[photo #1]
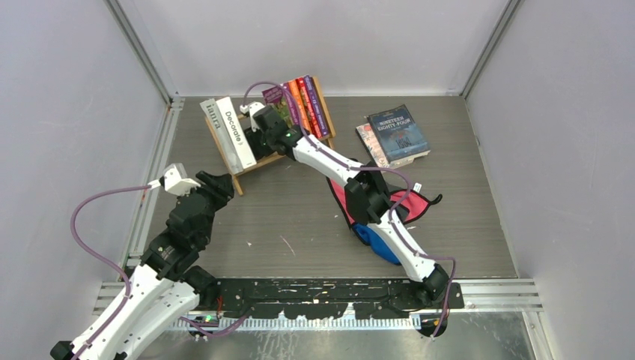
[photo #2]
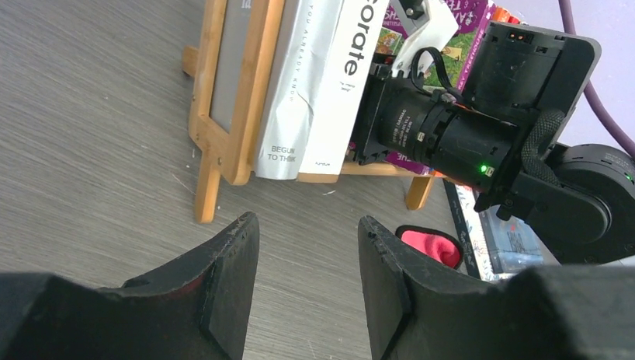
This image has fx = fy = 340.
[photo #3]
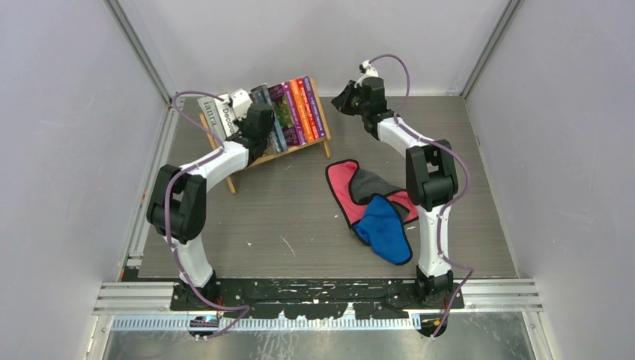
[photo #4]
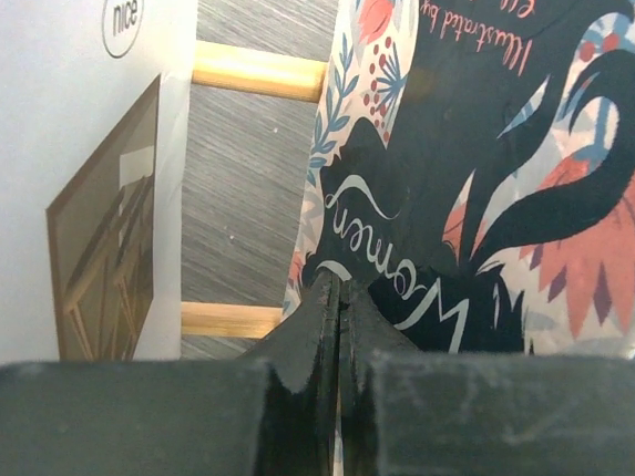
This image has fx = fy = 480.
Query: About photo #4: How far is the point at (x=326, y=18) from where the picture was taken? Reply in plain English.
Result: Approximately 12.6 in.
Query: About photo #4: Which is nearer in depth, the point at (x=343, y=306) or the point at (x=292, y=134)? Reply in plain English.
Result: The nearer one is the point at (x=343, y=306).
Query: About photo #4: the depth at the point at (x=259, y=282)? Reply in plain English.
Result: Somewhere near 10.7 in.
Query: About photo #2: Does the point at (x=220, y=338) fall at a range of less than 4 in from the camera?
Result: Yep
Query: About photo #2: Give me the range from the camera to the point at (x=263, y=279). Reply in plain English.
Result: That's 14.4 in.
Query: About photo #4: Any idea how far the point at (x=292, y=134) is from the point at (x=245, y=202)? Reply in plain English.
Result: Around 2.1 in.
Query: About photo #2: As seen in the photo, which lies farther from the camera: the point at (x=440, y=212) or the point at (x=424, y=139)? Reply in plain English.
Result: The point at (x=440, y=212) is farther.
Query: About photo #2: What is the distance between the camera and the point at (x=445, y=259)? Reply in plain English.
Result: Roughly 21.1 in from the viewpoint.
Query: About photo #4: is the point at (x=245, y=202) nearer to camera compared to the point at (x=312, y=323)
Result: Nope
